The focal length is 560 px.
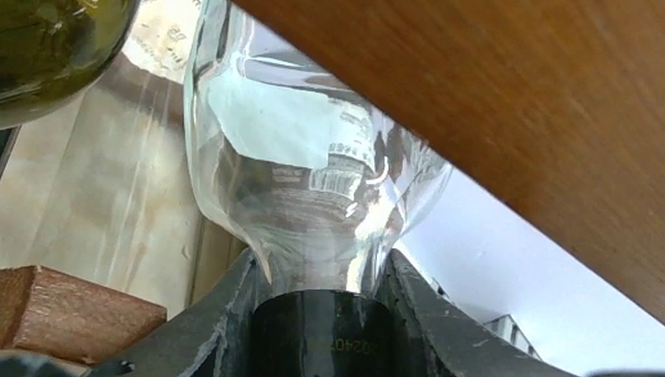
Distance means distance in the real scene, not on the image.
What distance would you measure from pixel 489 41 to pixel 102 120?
10.87 inches

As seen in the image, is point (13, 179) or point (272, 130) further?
point (13, 179)

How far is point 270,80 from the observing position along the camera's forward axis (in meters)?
0.116

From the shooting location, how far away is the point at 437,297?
0.358ft

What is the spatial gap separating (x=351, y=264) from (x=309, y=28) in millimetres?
81

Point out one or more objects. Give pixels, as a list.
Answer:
- clear bottle [311, 158]

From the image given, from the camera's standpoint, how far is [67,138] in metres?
0.283

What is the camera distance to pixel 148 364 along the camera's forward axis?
2.93 inches

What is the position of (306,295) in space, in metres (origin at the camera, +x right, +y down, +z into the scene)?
(-0.005, 0.021, 0.111)

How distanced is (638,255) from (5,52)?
4.19 inches

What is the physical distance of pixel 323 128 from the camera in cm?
11.7

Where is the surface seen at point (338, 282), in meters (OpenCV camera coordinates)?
(0.001, 0.019, 0.115)

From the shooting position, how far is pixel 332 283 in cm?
11.5

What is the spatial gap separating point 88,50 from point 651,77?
0.106 metres

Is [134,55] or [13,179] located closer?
[13,179]

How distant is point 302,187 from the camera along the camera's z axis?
0.118 metres

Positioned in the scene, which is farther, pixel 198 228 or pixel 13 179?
pixel 198 228

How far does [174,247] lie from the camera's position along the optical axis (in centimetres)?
29.1
